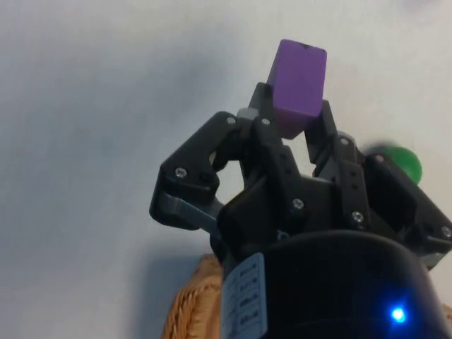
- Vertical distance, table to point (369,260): 257 mm.
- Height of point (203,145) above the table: 188 mm.
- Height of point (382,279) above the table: 263 mm.
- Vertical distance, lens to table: 338 mm.
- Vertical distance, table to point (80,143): 0 mm.
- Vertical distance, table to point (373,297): 268 mm.
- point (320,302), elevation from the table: 269 mm.
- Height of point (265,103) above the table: 151 mm.
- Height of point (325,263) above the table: 258 mm.
